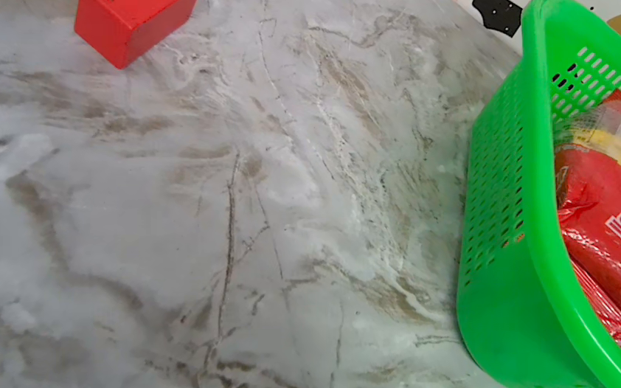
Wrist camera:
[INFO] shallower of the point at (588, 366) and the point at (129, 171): The point at (588, 366).
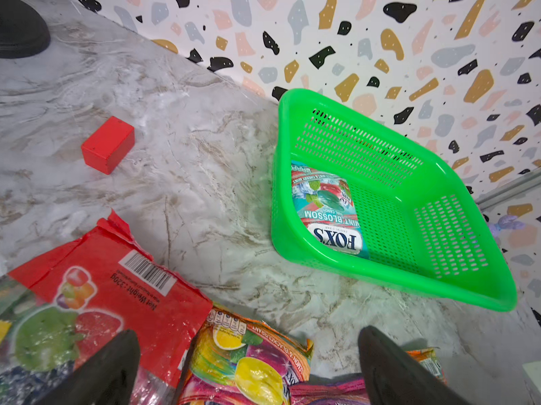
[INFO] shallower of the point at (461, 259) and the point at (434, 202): The point at (461, 259).
